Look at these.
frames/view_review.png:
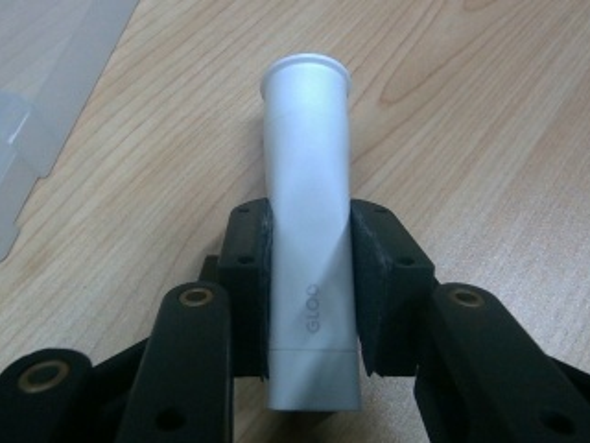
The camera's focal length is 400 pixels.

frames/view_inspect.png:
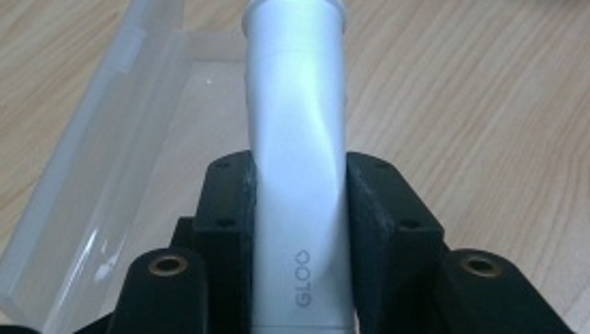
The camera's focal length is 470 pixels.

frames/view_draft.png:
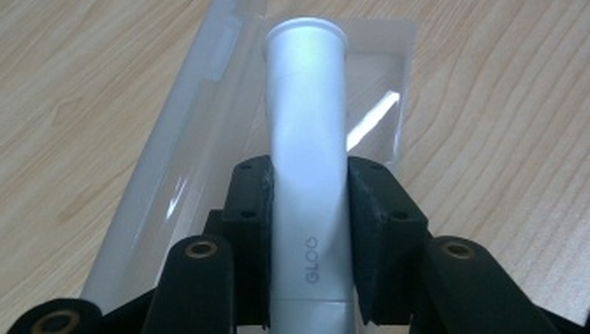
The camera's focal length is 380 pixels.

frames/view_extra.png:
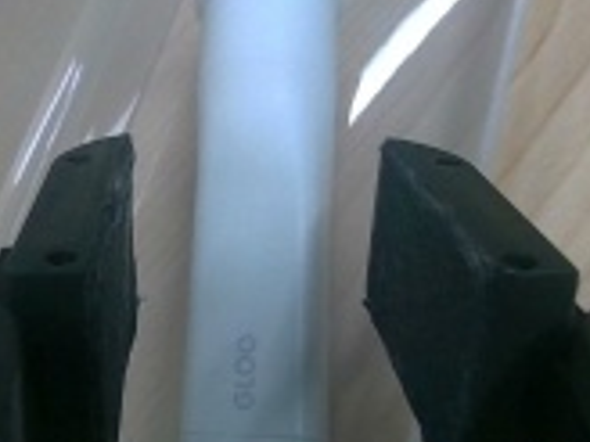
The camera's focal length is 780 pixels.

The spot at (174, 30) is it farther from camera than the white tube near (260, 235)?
Yes.
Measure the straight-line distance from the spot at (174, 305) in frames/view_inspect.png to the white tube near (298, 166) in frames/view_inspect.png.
4.2cm.
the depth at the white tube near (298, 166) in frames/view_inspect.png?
9.6cm.
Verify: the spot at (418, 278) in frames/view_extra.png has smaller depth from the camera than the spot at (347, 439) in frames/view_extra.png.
Yes.
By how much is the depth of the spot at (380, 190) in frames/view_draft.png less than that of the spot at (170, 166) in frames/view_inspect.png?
13.8cm.
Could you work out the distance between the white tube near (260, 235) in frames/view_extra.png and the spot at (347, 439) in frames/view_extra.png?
3.8cm.
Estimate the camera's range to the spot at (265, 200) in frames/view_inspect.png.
9.5cm.
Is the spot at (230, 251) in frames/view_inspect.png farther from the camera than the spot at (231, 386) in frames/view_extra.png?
No.
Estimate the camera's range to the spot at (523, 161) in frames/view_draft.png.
15.6cm.
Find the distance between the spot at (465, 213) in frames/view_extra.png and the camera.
8.4cm.
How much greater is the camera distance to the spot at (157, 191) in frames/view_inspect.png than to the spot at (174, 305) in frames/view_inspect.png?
15.3cm.
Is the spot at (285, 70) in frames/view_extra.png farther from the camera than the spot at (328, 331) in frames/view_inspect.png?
Yes.
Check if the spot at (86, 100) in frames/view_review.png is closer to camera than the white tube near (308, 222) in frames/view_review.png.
No.
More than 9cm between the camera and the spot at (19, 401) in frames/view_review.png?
No.
